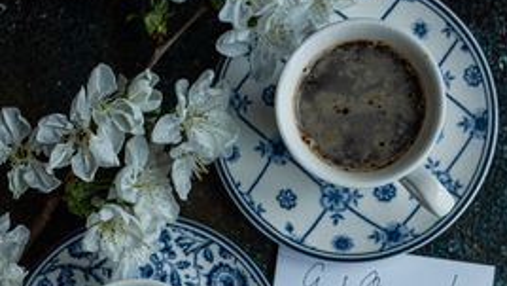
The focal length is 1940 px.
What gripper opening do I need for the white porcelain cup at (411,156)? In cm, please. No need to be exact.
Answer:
Approximately 8 centimetres
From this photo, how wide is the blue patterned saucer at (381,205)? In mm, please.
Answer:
Approximately 145 millimetres
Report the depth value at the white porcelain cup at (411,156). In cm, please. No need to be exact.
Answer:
Approximately 98 centimetres
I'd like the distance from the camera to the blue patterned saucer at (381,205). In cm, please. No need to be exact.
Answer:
Approximately 100 centimetres
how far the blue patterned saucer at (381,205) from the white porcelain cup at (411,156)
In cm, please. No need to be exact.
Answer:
Approximately 3 centimetres
